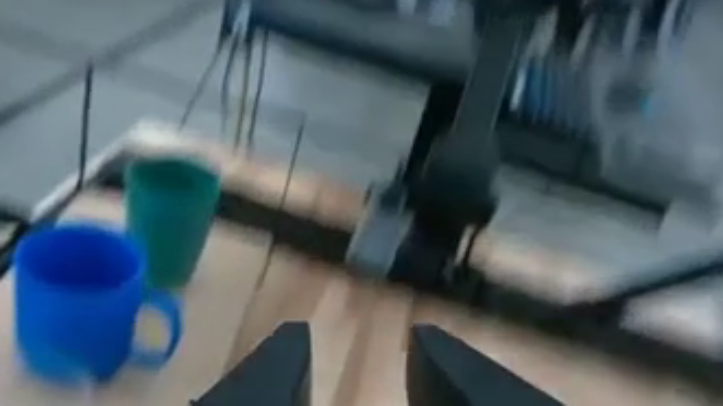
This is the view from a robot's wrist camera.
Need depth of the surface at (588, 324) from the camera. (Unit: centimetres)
79cm
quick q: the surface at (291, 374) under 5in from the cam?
Yep
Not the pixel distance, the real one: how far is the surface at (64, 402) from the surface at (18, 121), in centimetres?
234cm
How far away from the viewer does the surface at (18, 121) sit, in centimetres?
249cm
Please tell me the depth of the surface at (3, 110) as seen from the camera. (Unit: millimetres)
2518mm
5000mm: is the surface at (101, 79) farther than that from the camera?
Nope
